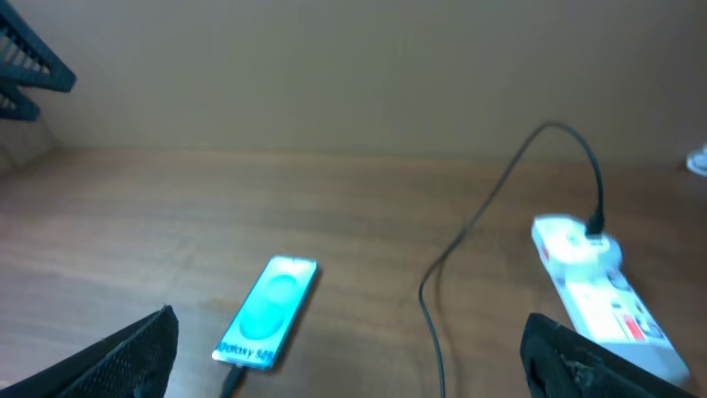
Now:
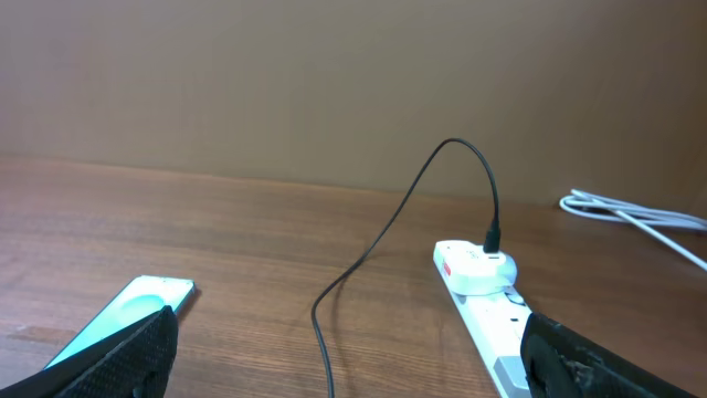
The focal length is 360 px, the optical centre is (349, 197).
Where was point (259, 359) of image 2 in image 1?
[377, 332]
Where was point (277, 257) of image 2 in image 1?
[382, 237]
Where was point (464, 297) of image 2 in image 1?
[563, 281]
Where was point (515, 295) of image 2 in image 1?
[619, 279]
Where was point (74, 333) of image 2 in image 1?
[239, 304]
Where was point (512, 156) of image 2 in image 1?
[626, 116]
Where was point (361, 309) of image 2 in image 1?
[462, 288]
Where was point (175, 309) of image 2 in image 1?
[304, 287]
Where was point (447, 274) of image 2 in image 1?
[546, 258]
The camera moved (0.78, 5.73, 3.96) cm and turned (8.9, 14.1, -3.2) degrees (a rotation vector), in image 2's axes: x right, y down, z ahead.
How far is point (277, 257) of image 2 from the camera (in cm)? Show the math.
Same point in image 1: (382, 237)
Lens distortion: small
Without the rotation = (382, 237) rotated by (-8.9, -14.1, 3.2) degrees = (288, 295)
Parallax in y = 295 - 257 = 38 px
Pixels from centre = 295 - 197 = 98 px
Depth = (focal length · move down - pixels from centre · move ahead) / parallax = (360 · 5.73 - 98 · 3.96) / 38 = (2062.8 - 388.08) / 38 = 1674.72 / 38 = 44.1 cm
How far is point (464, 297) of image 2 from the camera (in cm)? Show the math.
Same point in image 1: (563, 281)
Lens distortion: small
Without the rotation = (563, 281) rotated by (-8.9, -14.1, 3.2) degrees = (458, 339)
Parallax in y = 339 - 297 = 42 px
Pixels from centre = 339 - 197 = 142 px
Depth = (focal length · move down - pixels from centre · move ahead) / parallax = (360 · 5.73 - 142 · 3.96) / 42 = (2062.8 - 562.32) / 42 = 1500.48 / 42 = 35.7 cm
